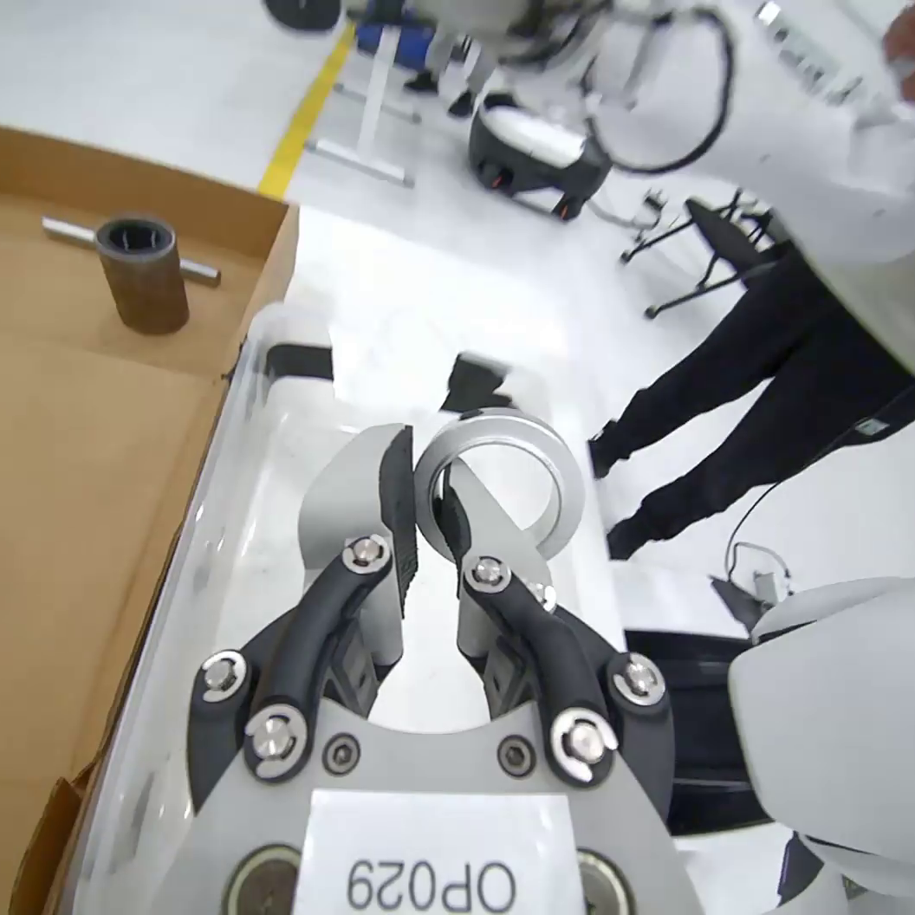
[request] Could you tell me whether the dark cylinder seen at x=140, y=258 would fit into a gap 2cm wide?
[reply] no
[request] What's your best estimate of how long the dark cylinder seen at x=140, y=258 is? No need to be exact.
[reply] 8cm
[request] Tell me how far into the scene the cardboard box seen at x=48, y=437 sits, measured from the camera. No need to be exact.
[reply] 21cm
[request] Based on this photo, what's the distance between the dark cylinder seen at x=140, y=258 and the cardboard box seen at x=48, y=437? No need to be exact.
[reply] 14cm
